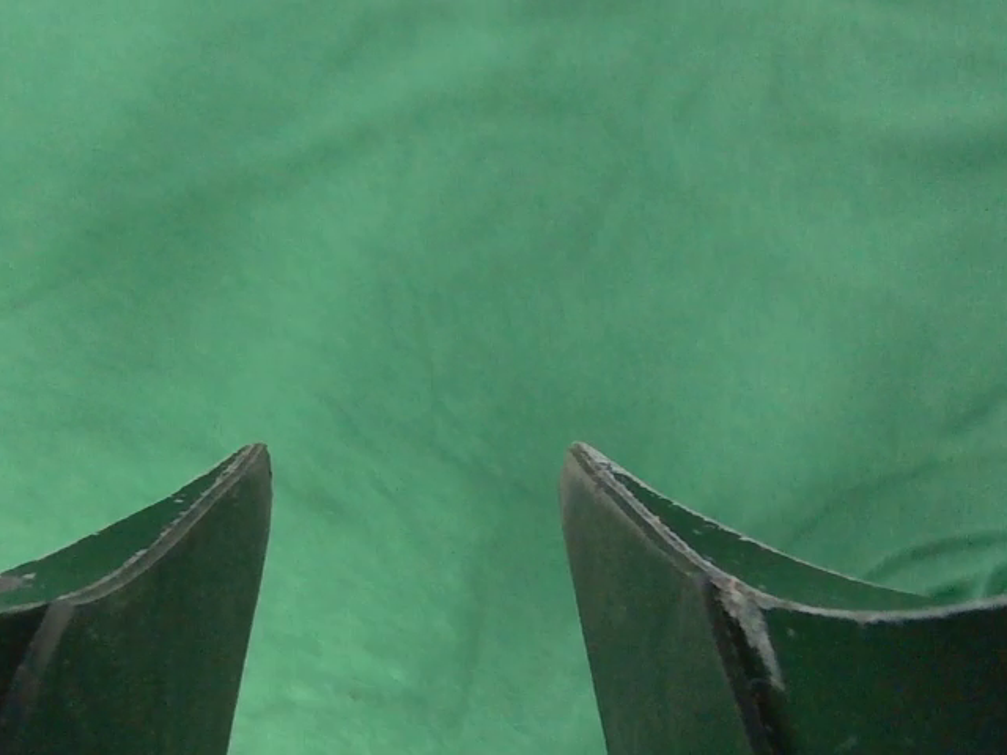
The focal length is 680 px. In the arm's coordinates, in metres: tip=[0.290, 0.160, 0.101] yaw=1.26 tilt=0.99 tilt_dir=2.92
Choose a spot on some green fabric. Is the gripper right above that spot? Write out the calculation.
Green fabric: at (417, 239)
Where the gripper would land: (452, 452)
Gap right in the picture ≈ -0.012 m
Gap up in the picture ≈ 0.077 m
Picture right, in the arm's axes = (cos(yaw), sin(yaw)) = (cos(1.26), sin(1.26)) = (0.306, 0.952)
Picture up, in the arm's axes = (-sin(yaw), cos(yaw)) = (-0.952, 0.306)
Move = gap right × picture right + gap up × picture up = -0.012 × (0.306, 0.952) + 0.077 × (-0.952, 0.306) = (-0.077, 0.012) m
Goal = tip + move = (0.290, 0.160) + (-0.077, 0.012) = (0.213, 0.172) m
Length of the move = √((-0.077)² + 0.012²) = 0.078 m
Lined up (within 0.02 m)? 0.078 ≥ 0.02, so no
